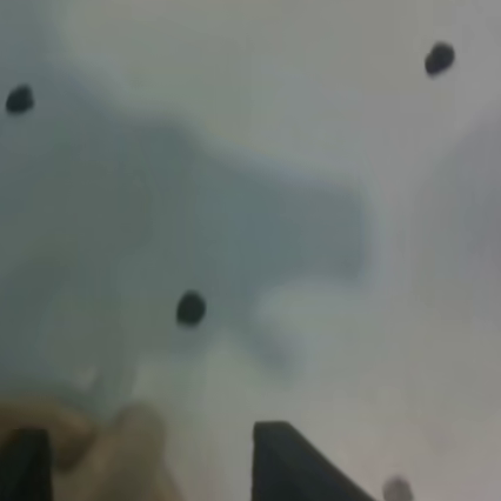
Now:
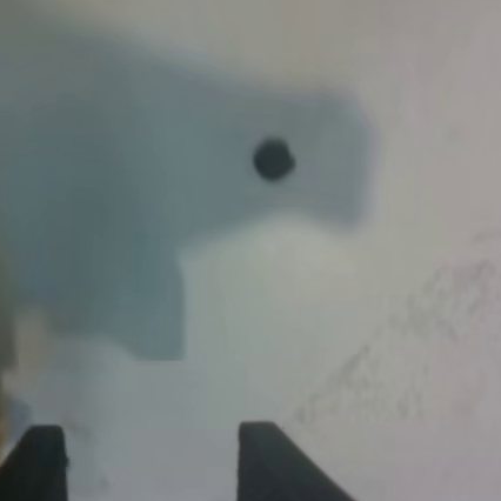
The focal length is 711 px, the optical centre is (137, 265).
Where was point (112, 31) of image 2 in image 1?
[300, 392]
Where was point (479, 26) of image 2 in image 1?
out of view
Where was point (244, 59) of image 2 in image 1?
[387, 428]
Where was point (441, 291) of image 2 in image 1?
out of view
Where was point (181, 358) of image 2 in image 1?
out of view
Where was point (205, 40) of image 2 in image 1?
[362, 410]
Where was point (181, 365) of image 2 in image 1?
out of view
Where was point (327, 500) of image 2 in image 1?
on the gripper
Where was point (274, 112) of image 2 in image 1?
[405, 468]
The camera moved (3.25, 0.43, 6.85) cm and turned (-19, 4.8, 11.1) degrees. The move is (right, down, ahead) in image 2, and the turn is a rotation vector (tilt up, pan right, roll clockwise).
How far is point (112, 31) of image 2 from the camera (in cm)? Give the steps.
Same point in image 1: (300, 392)
Lens distortion: small
Corrected for the turn = (300, 392) rotated by (19, -4.8, -11.1) degrees = (237, 127)
Shift in x = 237 − 112 = 125 px
Pixels from centre = 237 − 137 = 100 px
Depth = (focal length × move right − pixels from centre × move ahead) ÷ shift = (711 × 3.25 − 100 × 6.85) ÷ 125 = (2310.75 − 685) ÷ 125 = 1625.75 ÷ 125 = 13.0 cm
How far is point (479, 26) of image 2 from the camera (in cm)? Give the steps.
Same point in image 1: out of view, so can't triangulate
Estimated depth ≈ 13.5 cm
